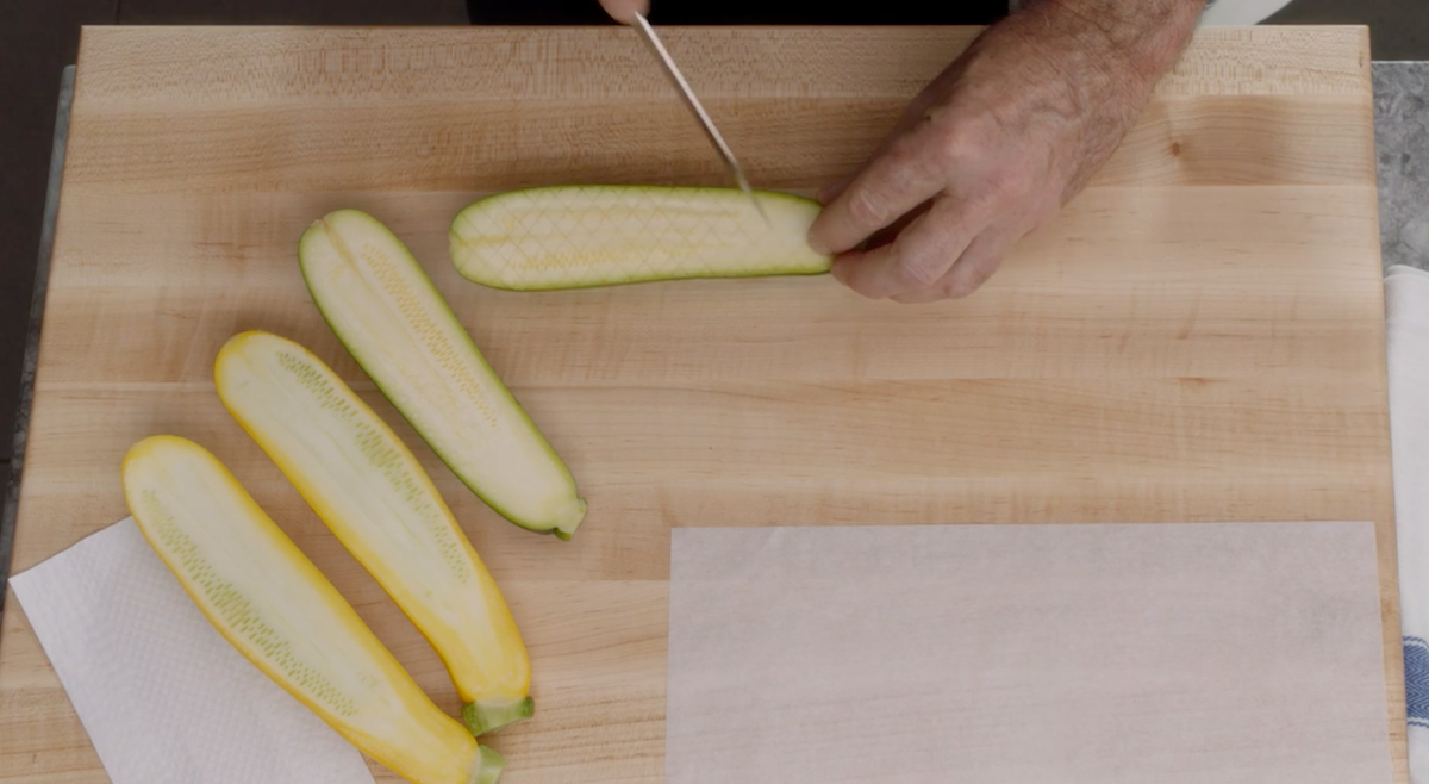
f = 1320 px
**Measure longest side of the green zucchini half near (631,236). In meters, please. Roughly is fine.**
0.17 m.

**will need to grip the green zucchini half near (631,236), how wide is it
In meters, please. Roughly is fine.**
0.05 m.

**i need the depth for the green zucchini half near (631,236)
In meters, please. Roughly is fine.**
0.64 m.

